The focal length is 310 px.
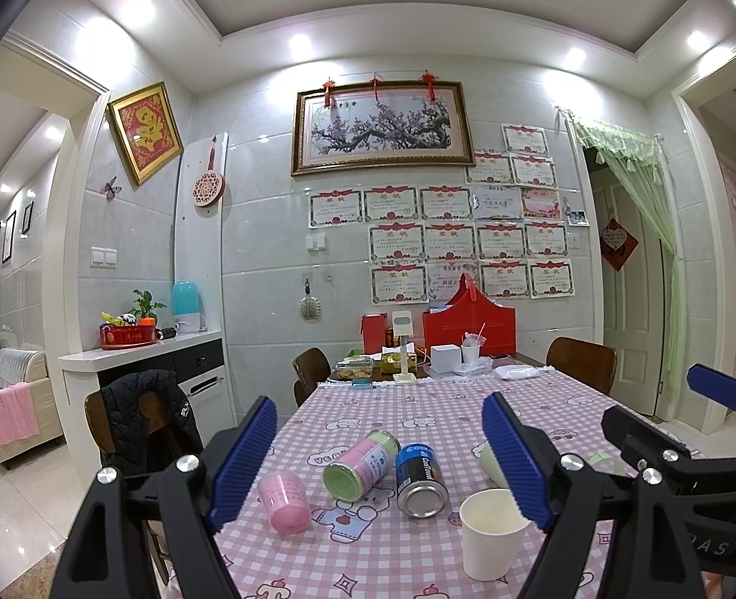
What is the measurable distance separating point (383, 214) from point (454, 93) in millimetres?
879

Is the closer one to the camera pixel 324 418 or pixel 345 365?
pixel 324 418

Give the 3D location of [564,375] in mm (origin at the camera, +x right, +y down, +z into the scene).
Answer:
(638, 241, 852)

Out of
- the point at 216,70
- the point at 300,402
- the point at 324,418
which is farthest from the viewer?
the point at 216,70

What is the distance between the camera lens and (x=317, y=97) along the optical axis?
5.070 feet

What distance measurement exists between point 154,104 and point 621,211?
329.6 cm

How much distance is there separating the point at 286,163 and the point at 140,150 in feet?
2.850

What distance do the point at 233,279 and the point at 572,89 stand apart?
2.501 meters

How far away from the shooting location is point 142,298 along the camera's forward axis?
3.963 feet

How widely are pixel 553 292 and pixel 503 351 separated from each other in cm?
49.9

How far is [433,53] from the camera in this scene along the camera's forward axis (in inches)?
58.56

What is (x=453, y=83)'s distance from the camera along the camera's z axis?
1470 millimetres

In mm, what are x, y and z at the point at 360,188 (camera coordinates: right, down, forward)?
(-41, -570, 1544)

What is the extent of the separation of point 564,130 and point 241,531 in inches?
87.60

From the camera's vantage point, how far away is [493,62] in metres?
1.462

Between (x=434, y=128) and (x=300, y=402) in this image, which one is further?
(x=434, y=128)

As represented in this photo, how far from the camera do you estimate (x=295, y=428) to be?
653 millimetres

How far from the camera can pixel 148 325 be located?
109.0 cm

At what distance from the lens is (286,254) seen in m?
1.580

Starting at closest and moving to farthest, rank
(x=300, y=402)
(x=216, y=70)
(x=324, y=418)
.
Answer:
(x=324, y=418)
(x=300, y=402)
(x=216, y=70)

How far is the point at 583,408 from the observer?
586mm

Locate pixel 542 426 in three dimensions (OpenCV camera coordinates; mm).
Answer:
(368, 265, 546)

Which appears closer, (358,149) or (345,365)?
(345,365)
